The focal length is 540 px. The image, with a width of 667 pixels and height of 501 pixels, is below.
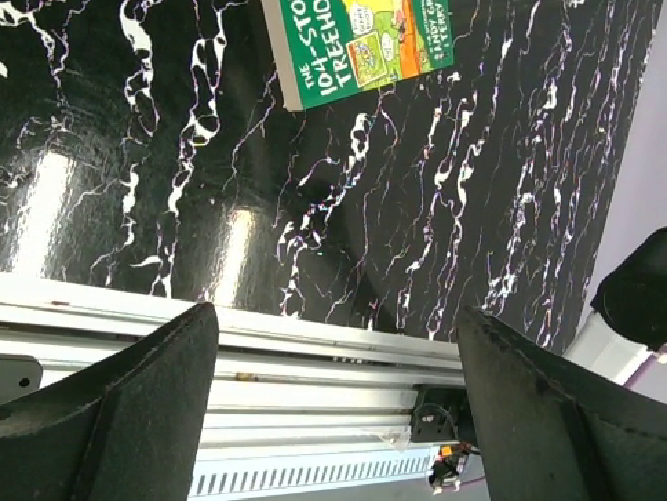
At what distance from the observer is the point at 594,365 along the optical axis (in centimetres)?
46.0

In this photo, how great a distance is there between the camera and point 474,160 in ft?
2.06

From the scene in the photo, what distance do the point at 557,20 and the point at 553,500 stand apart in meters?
0.74

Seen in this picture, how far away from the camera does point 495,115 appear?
0.64 meters

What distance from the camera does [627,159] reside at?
2.917 ft

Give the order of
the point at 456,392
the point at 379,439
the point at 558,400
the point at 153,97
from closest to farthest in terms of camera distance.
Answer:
the point at 558,400 → the point at 153,97 → the point at 379,439 → the point at 456,392

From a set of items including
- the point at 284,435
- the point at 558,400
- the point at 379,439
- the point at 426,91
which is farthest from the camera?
the point at 379,439

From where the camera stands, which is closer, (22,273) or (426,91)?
(22,273)

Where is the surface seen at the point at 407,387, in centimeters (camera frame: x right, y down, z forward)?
(8.6, 15.8, 62.2)

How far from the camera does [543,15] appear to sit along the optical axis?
0.67 meters

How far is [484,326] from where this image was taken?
0.419 feet

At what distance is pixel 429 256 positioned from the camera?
605 millimetres

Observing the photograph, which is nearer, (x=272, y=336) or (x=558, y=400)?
(x=558, y=400)

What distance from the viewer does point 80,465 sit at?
0.241 ft

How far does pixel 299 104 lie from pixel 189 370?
0.35 m

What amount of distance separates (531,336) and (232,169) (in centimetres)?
55.0

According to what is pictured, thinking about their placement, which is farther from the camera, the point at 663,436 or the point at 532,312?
the point at 532,312

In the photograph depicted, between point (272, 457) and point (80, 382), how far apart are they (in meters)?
0.45

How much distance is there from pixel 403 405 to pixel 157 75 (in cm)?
43.7

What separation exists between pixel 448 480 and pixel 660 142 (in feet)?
2.09

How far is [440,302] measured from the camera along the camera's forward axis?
632mm

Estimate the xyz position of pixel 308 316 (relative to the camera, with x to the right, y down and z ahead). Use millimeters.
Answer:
(-24, 62, 509)

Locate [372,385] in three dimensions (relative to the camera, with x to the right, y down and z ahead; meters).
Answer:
(0.043, 0.147, 0.583)
